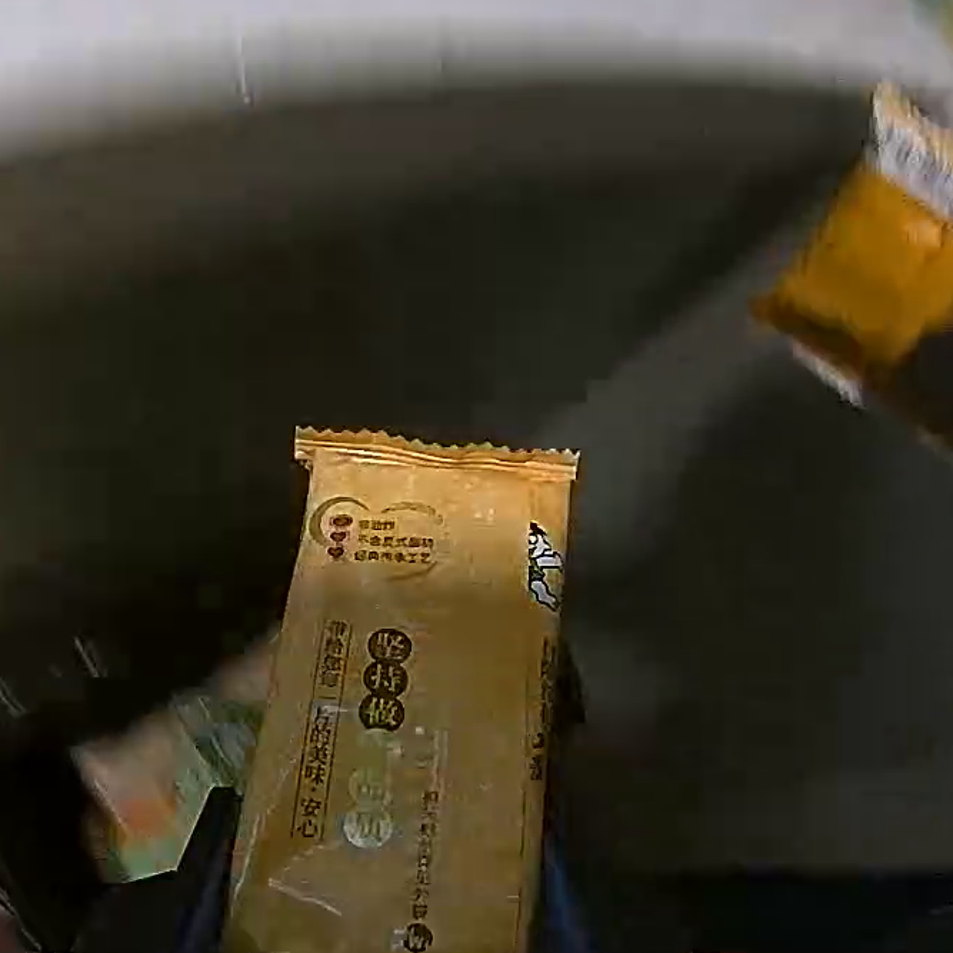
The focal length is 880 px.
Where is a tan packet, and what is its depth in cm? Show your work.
Location: (405, 730)
Edge pixels: (263, 712), (551, 741)
Apparent span = √((551 − 263)² + (741 − 712)²) = 289 px
Physical span ≈ 3.6 cm
Depth = focal length × physical span / apparent span = 880 × 3.6 / 289 = 11.0 cm
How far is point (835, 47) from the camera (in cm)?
26.0
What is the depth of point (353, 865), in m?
0.098
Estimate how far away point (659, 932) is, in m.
0.083
